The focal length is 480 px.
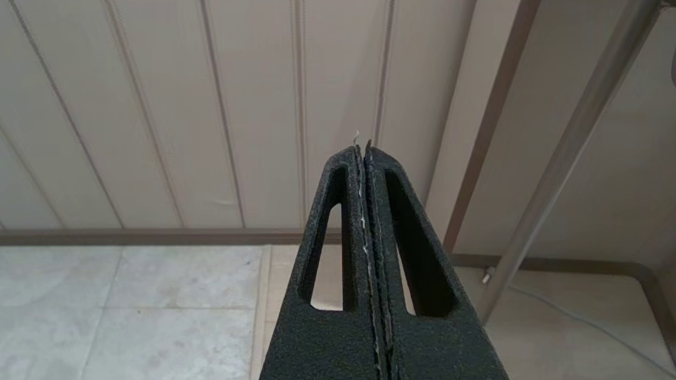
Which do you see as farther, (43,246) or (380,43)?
(43,246)

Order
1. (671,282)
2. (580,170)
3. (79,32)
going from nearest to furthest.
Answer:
(79,32) → (580,170) → (671,282)

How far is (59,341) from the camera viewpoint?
873 millimetres

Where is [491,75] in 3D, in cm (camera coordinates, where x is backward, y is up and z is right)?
(-51.2, 12.0, 16.0)

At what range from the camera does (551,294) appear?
97.3 cm

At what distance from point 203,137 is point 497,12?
1.663 ft

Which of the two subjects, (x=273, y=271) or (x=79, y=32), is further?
(x=273, y=271)

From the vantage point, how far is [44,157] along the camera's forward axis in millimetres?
827

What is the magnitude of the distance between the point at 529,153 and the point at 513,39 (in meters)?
0.378

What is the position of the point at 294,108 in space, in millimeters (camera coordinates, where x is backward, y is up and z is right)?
(-772, 130, -71)

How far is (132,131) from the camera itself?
0.791 metres

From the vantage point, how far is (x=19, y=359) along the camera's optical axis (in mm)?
851

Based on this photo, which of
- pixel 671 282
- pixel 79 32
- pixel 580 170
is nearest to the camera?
pixel 79 32

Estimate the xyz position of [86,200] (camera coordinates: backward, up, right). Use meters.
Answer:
(-0.916, -0.020, -0.488)

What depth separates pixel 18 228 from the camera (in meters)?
0.976

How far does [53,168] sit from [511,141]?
2.605 ft

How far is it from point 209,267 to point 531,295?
0.644 meters

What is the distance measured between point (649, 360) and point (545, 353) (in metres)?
0.182

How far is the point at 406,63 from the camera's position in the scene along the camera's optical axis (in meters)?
0.708

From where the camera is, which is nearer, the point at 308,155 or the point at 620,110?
the point at 620,110

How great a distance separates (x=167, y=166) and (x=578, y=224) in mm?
773

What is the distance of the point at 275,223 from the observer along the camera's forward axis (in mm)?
998

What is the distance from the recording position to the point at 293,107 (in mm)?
769
